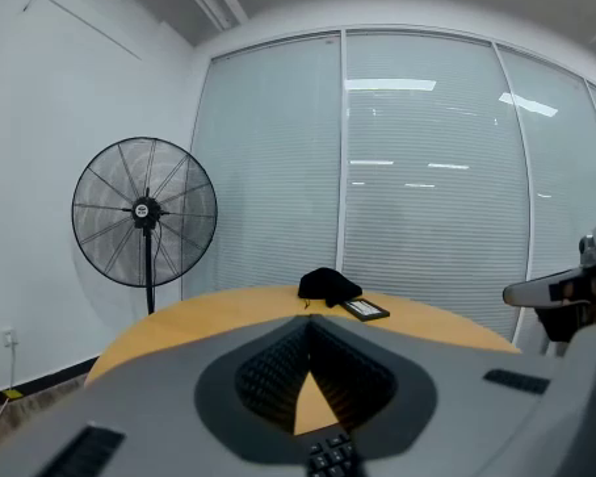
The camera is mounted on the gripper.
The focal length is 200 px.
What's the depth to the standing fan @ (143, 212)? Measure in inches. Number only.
33.9
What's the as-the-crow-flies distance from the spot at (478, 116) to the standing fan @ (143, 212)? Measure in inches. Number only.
73.3
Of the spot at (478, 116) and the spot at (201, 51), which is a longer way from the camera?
spot at (201, 51)
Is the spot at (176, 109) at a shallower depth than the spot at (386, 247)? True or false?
false
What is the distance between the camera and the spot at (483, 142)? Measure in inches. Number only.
28.8
